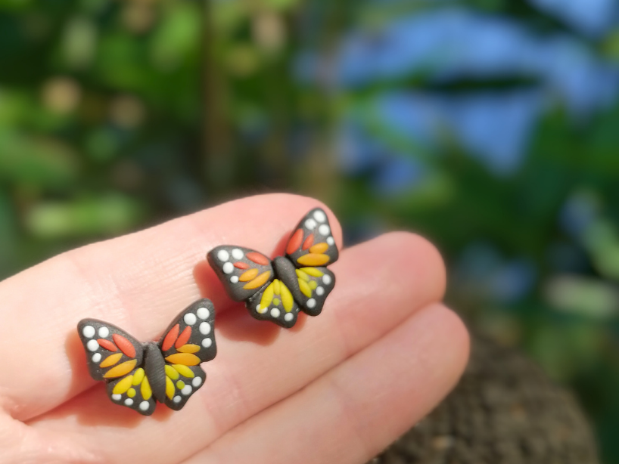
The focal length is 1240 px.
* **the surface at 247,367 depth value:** 223 millimeters
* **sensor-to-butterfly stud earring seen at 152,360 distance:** 214 millimeters
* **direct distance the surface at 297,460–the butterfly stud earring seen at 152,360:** 32 millimeters
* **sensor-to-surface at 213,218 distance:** 229 millimeters
